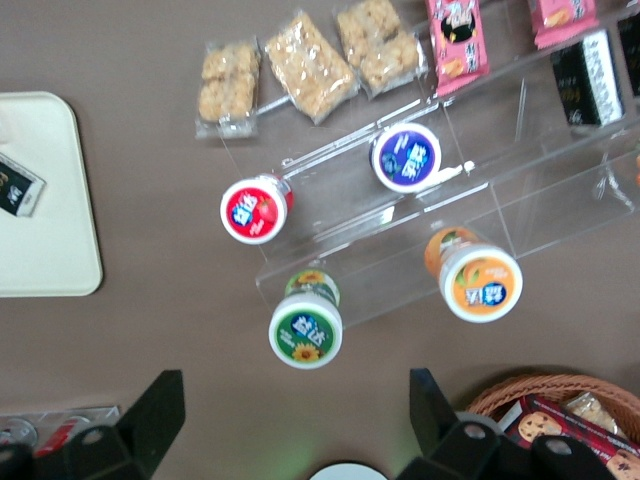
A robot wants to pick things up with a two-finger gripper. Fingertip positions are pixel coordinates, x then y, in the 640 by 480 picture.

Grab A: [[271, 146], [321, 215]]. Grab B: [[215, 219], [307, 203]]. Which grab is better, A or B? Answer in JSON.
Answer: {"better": "B", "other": "slips"}

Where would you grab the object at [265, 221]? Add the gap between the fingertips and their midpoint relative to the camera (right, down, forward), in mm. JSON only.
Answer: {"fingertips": [[235, 172], [284, 240]], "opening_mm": 76, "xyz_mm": [-58, -31, 354]}

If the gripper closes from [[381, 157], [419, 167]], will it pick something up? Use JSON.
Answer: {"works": false, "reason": "too_narrow"}

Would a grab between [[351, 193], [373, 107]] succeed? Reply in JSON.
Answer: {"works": false, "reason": "slips"}

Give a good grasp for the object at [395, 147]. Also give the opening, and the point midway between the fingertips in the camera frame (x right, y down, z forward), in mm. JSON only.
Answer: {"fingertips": [[393, 200], [410, 112]], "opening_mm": 76, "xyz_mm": [68, -73, 338]}

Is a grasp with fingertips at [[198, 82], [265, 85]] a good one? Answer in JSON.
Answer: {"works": true}

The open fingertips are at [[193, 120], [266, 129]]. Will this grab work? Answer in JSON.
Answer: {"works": true}

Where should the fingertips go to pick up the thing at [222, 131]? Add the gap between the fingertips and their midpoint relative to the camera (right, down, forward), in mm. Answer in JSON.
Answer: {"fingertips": [[195, 88], [266, 92]], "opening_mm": 84, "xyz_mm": [-108, -175, 446]}

